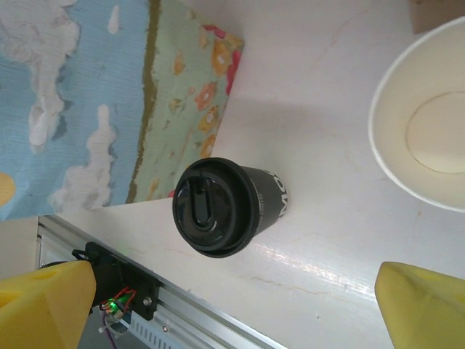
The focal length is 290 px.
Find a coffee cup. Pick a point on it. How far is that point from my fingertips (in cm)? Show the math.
Where the fingertips would meet: at (235, 276), depth ≈ 9.4 cm
Coffee cup: at (218, 206), depth ≈ 23.3 cm
Forward = object depth − fingertip depth = 23.3 − 9.4 = 13.9 cm
Right of the fingertips ≈ -1.2 cm
Down from the fingertips ≈ -0.7 cm
Total distance = √(forward² + right² + down²) = √(13.9² + (-1.2)² + (-0.7)²) = 14.0 cm
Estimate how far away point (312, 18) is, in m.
0.309
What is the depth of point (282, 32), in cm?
32.8
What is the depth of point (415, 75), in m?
0.158
